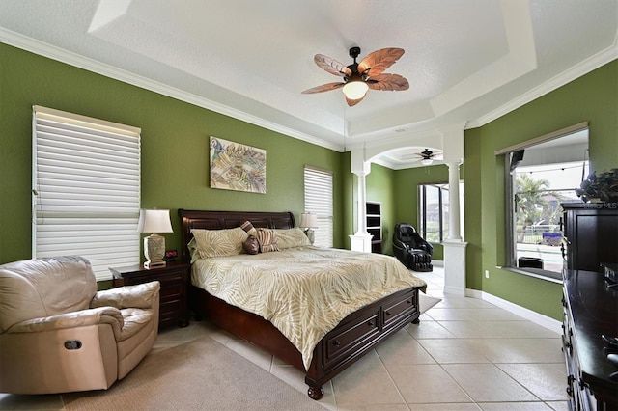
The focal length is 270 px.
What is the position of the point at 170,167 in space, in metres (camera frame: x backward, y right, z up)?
(-3.52, -1.84, 0.51)

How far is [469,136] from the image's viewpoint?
455 cm

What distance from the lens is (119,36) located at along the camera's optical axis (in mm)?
2598

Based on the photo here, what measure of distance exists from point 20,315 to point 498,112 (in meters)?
5.76

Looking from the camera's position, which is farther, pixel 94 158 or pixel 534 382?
pixel 94 158

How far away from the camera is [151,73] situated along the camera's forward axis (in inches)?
124

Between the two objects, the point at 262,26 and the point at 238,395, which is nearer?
the point at 238,395

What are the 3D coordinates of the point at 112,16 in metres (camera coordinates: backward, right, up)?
(-2.43, -1.79, 1.72)

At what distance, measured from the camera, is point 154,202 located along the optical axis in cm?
337

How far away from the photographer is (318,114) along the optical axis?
15.6 feet

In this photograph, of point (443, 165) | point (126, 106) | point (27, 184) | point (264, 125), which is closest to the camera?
point (27, 184)

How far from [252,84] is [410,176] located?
5.83 m

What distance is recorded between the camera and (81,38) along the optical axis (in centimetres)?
255

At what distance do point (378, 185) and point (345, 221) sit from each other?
6.21 ft

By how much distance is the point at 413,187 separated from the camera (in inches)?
313

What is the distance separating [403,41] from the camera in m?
2.85

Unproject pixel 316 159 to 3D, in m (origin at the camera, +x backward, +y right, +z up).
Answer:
(-5.71, 0.16, 0.99)

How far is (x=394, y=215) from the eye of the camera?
327 inches

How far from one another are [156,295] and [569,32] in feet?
14.9

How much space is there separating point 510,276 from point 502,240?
21.0 inches

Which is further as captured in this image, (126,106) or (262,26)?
(126,106)

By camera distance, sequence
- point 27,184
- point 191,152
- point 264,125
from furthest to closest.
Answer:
point 264,125, point 191,152, point 27,184

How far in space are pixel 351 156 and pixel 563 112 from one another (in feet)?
11.9
